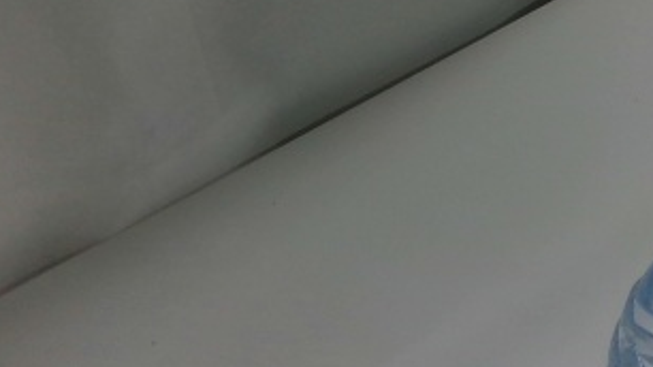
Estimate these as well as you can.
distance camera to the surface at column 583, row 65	23.9 in
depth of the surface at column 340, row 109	24.5 in
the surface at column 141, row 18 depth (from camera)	19.4 in
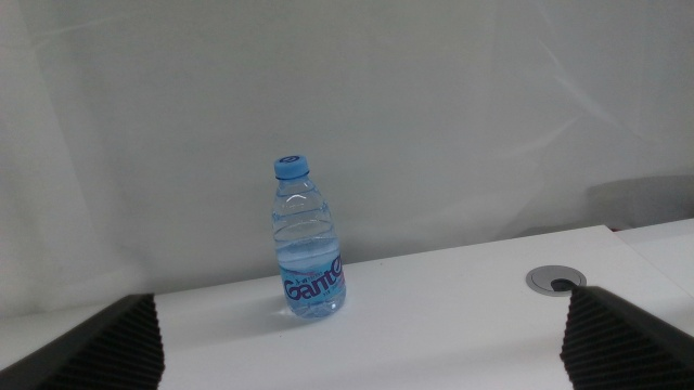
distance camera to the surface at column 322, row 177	23.5 in
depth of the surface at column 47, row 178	22.4 in
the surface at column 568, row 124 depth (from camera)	23.9 in
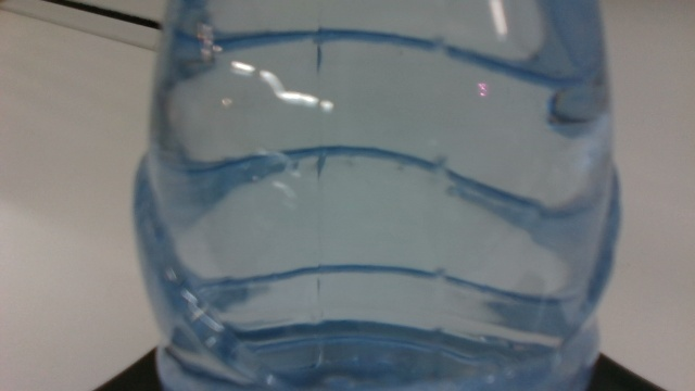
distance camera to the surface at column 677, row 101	8.3 in
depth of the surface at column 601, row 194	8.2 in
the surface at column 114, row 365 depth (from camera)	6.0 in
